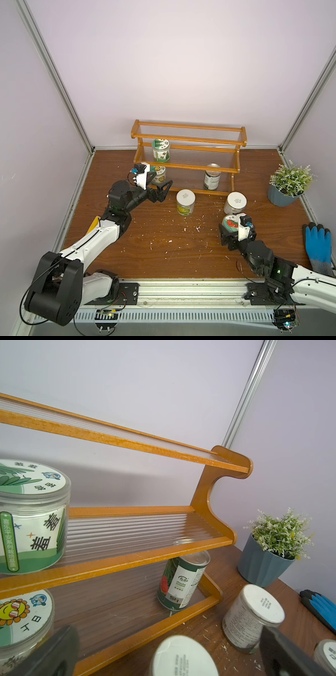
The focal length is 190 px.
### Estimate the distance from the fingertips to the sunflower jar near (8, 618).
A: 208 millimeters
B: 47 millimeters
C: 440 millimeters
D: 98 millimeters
A

